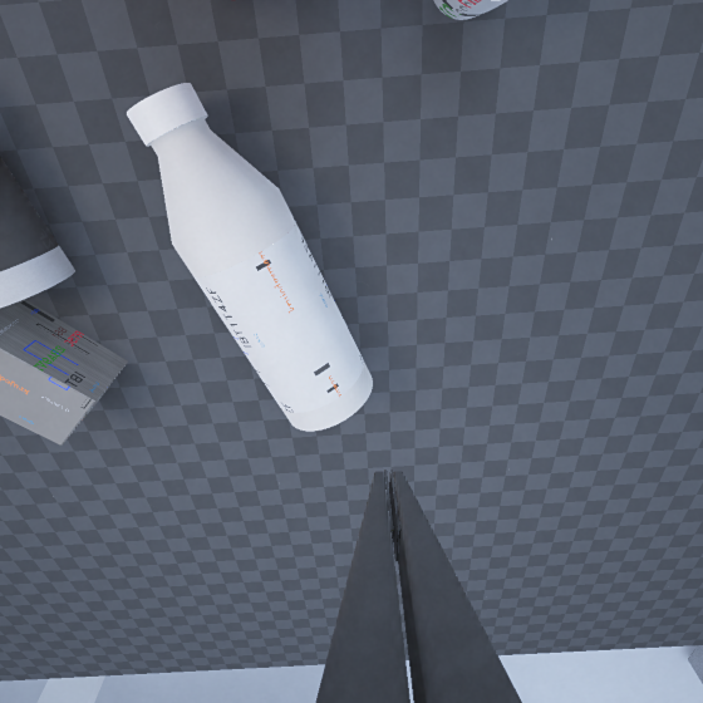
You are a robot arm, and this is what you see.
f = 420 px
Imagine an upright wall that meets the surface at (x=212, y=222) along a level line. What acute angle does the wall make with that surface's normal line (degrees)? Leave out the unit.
24

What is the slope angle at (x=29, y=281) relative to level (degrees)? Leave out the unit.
49

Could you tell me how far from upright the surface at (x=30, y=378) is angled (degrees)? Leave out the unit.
90

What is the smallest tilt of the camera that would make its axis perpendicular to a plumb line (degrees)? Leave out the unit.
59

